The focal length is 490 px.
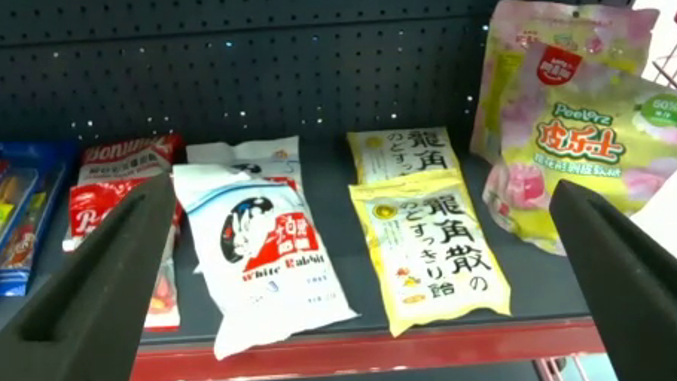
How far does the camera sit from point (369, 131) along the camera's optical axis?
61.9 cm

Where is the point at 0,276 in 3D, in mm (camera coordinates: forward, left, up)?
(472, 333, -84)

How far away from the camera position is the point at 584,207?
4.56 inches

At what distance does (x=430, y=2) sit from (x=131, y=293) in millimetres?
500

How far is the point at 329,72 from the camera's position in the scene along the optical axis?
568 millimetres

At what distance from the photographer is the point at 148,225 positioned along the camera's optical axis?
0.108m

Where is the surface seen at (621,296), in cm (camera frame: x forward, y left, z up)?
(9.8, -5.7, -2.1)

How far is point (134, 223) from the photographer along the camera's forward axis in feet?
0.343

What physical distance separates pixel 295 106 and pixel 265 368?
306 millimetres

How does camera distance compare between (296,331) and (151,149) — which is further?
(151,149)

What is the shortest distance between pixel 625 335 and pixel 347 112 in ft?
1.732

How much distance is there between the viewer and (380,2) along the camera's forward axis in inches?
20.48

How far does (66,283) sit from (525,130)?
17.84 inches

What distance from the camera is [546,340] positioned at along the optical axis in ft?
1.524

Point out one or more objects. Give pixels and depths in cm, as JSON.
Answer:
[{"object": "snack bags", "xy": [271, 252], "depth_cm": 45.3}]

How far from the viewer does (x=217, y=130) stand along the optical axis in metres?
0.607

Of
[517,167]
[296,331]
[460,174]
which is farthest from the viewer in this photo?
[460,174]

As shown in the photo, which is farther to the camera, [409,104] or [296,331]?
[409,104]
